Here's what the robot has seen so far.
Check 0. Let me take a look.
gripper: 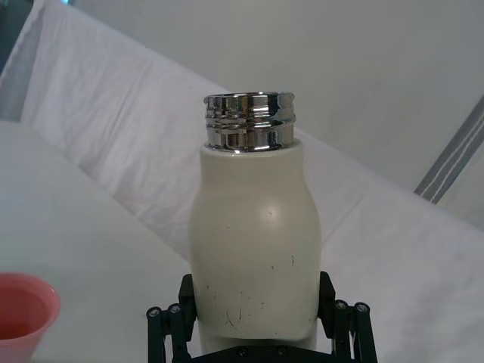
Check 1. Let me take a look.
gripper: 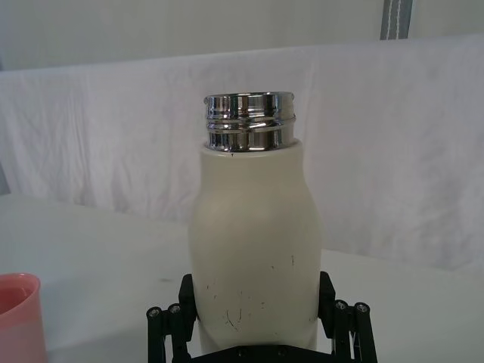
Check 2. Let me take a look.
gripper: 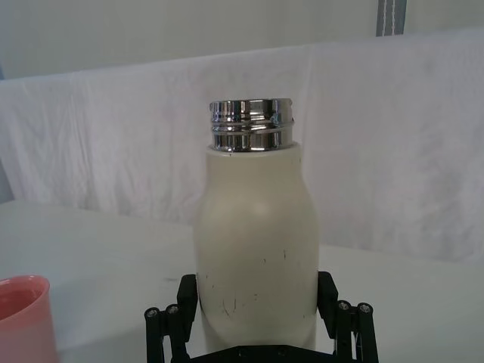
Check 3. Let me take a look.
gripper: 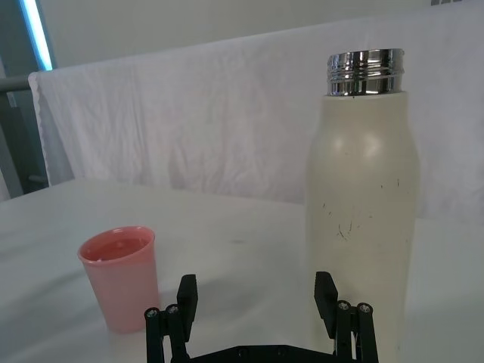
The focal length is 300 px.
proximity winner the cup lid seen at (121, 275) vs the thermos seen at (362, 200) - The thermos.
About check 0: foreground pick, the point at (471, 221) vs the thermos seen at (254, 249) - The thermos seen at (254, 249).
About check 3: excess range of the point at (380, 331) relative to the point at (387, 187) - 36 mm.
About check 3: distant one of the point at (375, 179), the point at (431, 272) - The point at (431, 272).
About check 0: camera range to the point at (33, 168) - 580 mm.
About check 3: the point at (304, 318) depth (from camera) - 290 mm.
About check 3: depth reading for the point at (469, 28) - 410 mm.
